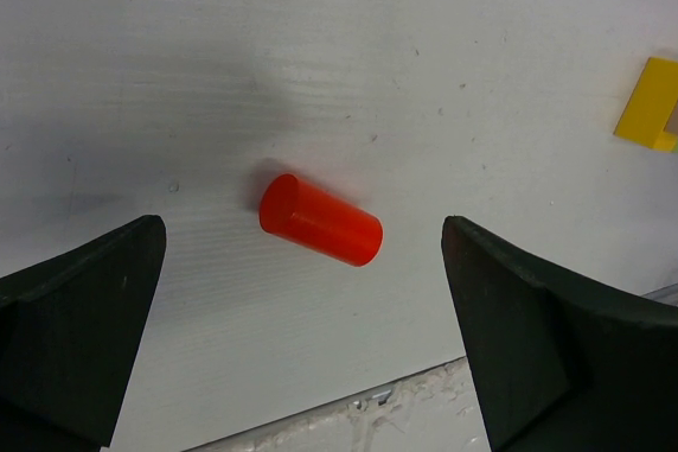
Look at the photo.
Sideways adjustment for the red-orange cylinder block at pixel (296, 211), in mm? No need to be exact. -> left 2 mm
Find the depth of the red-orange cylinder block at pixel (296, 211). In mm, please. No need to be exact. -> 172 mm
